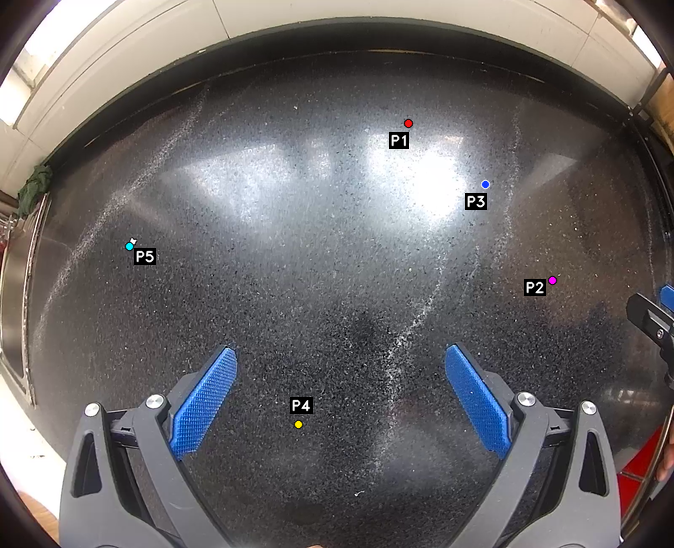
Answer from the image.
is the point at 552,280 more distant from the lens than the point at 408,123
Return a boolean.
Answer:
false
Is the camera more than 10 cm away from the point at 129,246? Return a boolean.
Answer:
true
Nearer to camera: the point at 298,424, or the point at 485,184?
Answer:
point at 298,424
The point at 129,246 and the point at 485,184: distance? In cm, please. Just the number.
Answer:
31.4
